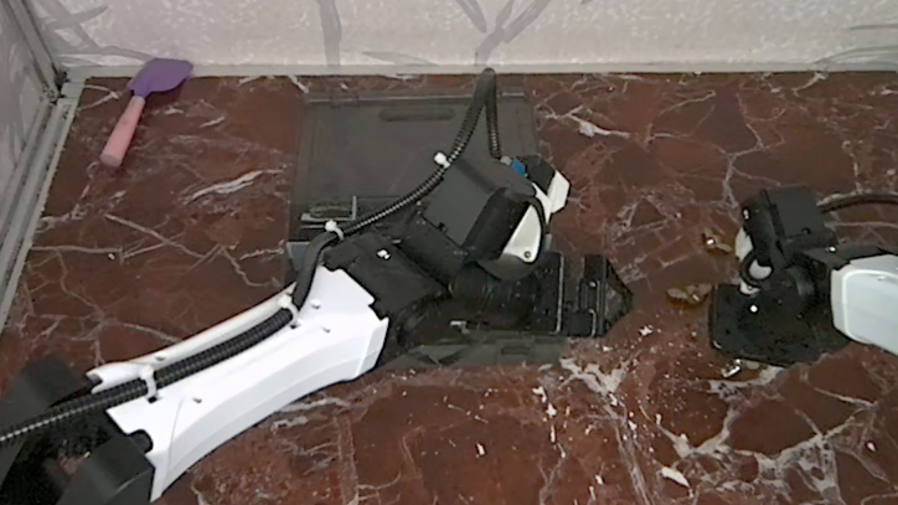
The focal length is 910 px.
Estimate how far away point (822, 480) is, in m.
0.888
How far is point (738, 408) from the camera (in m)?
0.938
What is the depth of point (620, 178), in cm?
113.1
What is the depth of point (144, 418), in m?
0.466
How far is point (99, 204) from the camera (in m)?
1.108
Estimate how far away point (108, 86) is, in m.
1.238
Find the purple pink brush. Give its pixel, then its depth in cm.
(159, 76), 124.9 cm
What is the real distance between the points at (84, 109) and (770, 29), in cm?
93.2
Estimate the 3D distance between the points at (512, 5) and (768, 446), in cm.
61.5
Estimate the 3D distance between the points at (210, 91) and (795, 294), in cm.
80.7
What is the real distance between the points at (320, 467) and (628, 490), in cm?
30.1
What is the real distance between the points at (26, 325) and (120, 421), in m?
0.617
